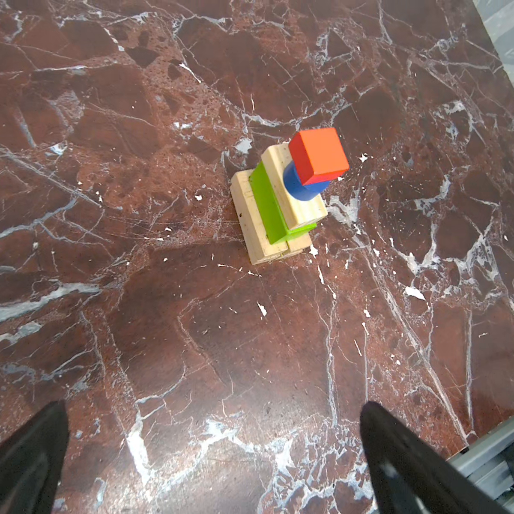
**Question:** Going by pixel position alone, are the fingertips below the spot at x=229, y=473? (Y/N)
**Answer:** N

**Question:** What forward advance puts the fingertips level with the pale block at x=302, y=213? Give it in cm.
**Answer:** approximately 14.1 cm

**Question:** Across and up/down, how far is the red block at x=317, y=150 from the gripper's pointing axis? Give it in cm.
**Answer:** 6.9 cm right, then 6.0 cm up

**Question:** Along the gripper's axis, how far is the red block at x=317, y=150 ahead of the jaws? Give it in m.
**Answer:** approximately 0.136 m

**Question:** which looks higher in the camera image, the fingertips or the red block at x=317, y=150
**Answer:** the red block at x=317, y=150

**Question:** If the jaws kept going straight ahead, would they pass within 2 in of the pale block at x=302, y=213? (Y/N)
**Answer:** N

